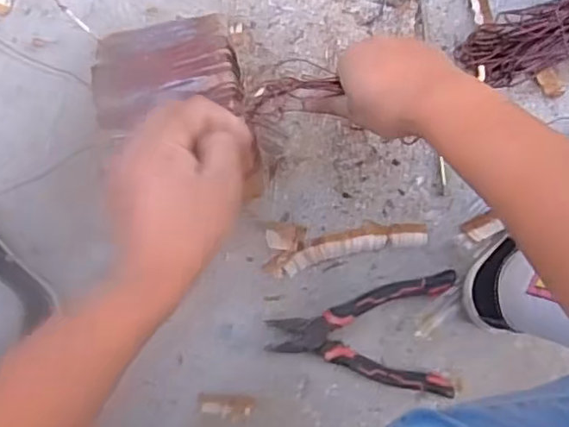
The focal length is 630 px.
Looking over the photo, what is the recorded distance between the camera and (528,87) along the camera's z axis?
2.020 feet

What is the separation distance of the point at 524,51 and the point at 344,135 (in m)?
0.196

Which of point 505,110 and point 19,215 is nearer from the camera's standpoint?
point 505,110

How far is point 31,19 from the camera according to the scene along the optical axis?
62.6 centimetres

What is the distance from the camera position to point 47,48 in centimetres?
63.1

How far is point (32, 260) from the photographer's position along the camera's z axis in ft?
2.118

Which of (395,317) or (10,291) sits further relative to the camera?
(395,317)

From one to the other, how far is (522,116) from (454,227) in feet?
0.921

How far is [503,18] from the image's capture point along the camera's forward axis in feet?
1.845

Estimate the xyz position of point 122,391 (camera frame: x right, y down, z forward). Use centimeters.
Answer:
(-14.3, 16.2, 64.3)

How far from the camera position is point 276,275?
640 mm

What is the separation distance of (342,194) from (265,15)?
0.642 feet

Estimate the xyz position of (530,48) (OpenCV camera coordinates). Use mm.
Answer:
(238, -158, 560)

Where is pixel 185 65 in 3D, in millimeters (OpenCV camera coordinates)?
(-70, -112, 474)

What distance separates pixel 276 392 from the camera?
2.117ft

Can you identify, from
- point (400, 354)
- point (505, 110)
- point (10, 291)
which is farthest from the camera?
point (400, 354)

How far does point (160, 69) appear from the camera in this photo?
1.568ft

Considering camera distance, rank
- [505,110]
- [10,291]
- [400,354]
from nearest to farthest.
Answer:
[505,110]
[10,291]
[400,354]

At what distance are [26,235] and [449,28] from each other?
45.5cm

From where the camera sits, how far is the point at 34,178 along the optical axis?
24.69 inches

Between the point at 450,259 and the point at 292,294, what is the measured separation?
0.530 ft

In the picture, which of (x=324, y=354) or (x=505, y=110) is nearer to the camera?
(x=505, y=110)

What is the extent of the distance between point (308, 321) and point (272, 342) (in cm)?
3.8
